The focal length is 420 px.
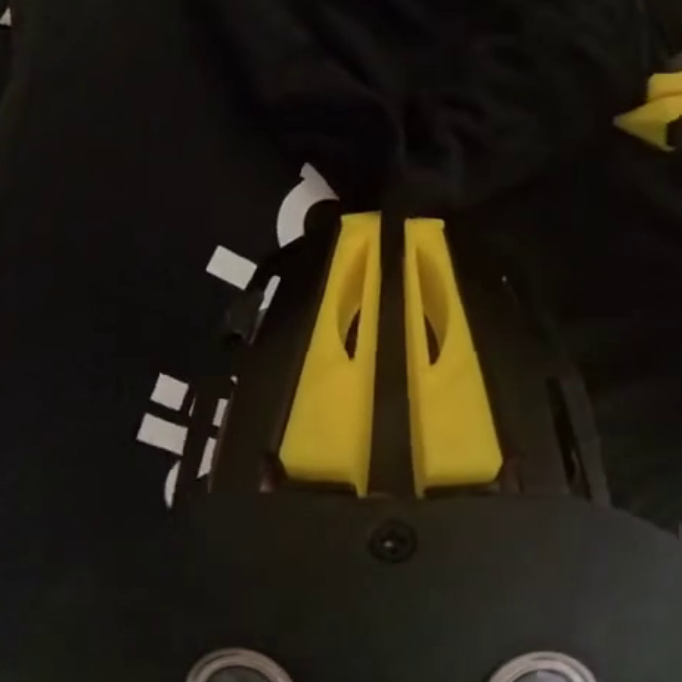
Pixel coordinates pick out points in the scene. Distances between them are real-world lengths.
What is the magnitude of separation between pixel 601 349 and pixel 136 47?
29.4cm

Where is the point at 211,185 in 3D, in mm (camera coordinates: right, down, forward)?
(-56, -62, 163)

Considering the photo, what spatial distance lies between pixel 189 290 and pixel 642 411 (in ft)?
0.91

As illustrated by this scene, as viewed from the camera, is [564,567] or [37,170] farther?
[37,170]

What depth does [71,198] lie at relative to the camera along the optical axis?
0.487ft

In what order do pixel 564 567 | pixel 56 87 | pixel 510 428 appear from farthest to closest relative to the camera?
1. pixel 56 87
2. pixel 510 428
3. pixel 564 567

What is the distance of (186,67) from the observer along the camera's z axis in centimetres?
15.0

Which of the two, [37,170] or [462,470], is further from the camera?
[37,170]

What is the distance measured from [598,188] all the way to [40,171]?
28.8 cm

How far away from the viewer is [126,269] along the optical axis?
16.0 centimetres

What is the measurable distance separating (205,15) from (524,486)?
0.21 meters

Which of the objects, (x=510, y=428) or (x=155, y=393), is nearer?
(x=510, y=428)

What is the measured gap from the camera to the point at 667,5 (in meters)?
0.17

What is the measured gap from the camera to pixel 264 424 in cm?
7.6

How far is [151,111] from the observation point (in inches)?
5.91

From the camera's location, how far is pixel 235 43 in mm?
148

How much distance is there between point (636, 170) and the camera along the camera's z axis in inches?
7.96

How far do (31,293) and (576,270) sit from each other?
10.65 inches

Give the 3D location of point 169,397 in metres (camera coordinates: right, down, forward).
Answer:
(-0.073, 0.027, 0.174)

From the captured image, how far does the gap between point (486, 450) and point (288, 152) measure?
0.494 ft

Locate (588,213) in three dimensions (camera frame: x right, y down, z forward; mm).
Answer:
(143, -68, 204)

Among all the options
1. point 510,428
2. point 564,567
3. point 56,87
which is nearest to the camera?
point 564,567

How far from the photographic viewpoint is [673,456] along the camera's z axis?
0.798ft
